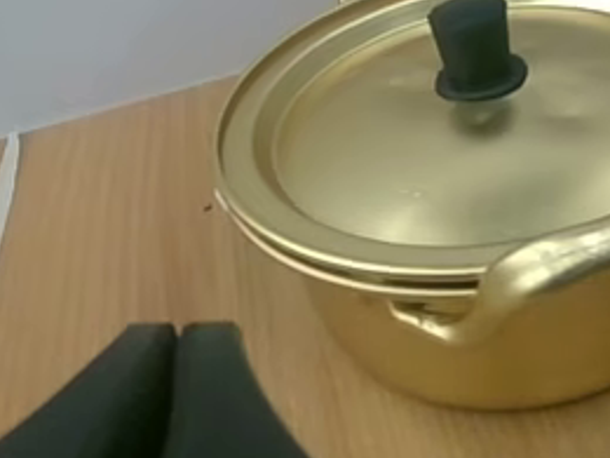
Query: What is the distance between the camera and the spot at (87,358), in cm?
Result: 34 centimetres
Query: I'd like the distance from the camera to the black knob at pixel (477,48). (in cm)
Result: 26 centimetres
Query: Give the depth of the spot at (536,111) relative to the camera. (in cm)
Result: 26 centimetres
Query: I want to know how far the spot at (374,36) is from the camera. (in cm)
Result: 33 centimetres
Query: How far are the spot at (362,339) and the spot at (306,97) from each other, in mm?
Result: 88 millimetres
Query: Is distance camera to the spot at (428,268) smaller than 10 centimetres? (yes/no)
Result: No
